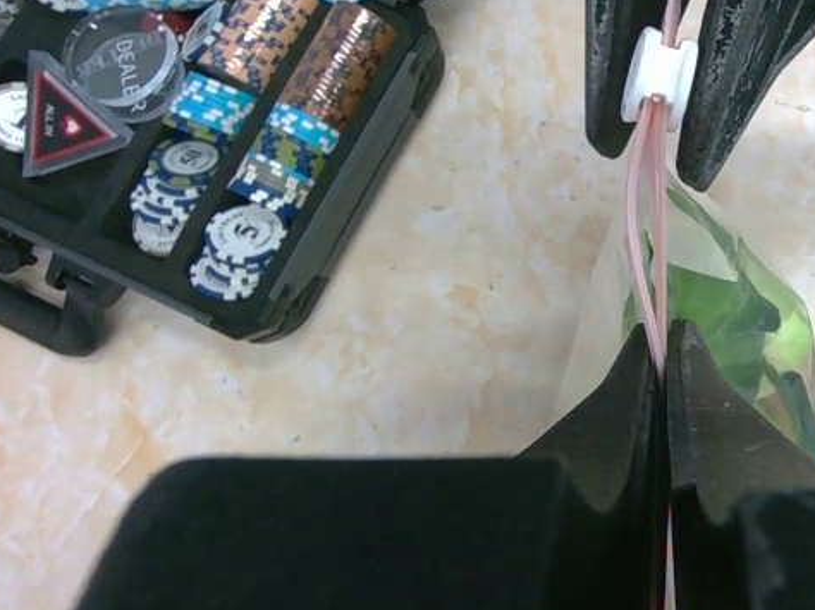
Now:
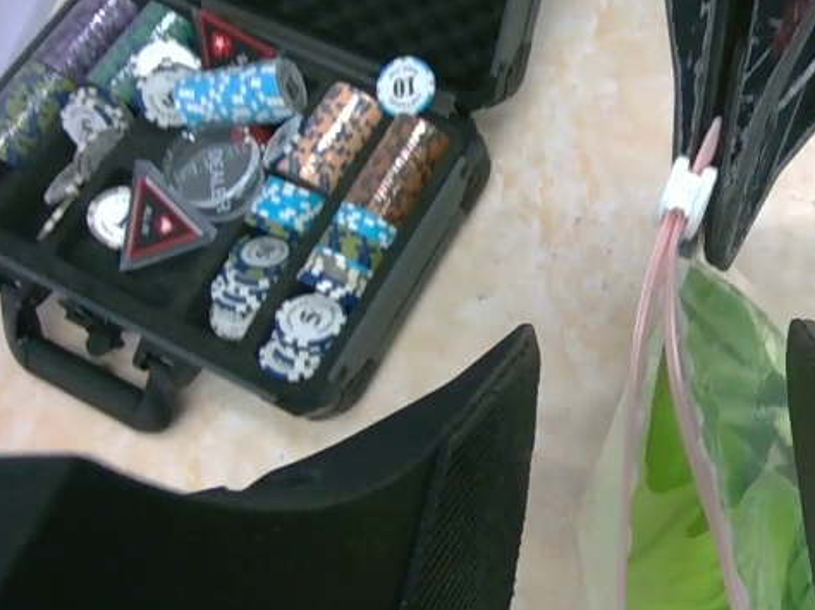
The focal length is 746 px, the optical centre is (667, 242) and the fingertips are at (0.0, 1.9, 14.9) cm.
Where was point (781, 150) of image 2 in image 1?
[784, 41]
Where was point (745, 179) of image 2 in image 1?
[733, 76]
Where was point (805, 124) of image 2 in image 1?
out of view
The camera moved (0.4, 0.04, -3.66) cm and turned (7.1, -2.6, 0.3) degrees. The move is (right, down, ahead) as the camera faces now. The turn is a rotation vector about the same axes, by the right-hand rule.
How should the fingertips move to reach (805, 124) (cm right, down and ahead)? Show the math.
In image 1: out of view, so can't triangulate
Depth by eye ≈ 18.6 cm
Right of the camera = (x - centre x) · depth / focal length = (805 - 667) · 18.6 / 746 = 3.4 cm
Down from the camera = (y - centre y) · depth / focal length = (124 - 242) · 18.6 / 746 = -2.9 cm
Offset = (right, down, depth) - fingertips = (3.4, -2.9, 18.6) - (0.0, 1.9, 14.9) = (3.4, -4.8, 3.7) cm
Between the fingers? no
